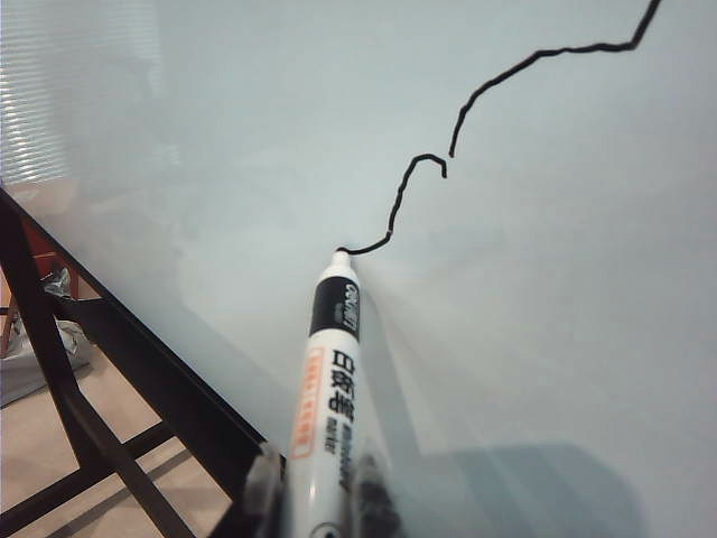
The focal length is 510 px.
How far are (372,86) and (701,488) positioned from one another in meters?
0.14

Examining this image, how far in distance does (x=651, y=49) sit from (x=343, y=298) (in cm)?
9.2

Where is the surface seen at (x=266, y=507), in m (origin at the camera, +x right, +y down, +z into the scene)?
(-0.016, 0.038, 0.081)

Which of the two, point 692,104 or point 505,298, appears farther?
point 505,298

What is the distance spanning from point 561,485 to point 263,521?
0.376 feet

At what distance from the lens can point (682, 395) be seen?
123 millimetres

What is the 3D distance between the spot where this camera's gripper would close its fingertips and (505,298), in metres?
0.08

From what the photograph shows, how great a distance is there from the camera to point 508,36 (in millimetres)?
123

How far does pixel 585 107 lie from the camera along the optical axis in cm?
11.6

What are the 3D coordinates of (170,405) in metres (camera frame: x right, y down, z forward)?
(-0.145, 0.103, 0.382)

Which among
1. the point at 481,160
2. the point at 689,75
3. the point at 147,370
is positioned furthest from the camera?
the point at 147,370

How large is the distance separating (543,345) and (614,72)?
7.3 cm

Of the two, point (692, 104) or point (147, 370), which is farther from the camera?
point (147, 370)

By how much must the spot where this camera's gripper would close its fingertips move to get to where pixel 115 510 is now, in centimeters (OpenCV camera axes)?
(-58.7, 54.5, 112.9)

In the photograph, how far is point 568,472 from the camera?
0.508 feet

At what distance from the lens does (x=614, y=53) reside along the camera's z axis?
0.354ft

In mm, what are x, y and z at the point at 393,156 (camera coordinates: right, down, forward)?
(9, -35, 162)

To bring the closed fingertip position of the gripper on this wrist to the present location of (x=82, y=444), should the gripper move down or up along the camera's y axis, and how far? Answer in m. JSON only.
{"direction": "down", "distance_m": 0.389}

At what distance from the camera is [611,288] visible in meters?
0.13

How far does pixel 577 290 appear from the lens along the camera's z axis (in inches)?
5.20

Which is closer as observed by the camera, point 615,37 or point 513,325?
point 615,37

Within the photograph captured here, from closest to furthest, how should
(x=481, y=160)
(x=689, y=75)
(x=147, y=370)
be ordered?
(x=689, y=75) < (x=481, y=160) < (x=147, y=370)

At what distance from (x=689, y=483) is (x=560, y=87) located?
0.10 meters

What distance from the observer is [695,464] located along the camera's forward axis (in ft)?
0.41

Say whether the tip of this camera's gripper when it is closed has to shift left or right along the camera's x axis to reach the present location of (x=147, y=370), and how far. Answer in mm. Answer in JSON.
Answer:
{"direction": "left", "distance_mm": 166}

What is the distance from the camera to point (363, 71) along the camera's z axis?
0.521 feet
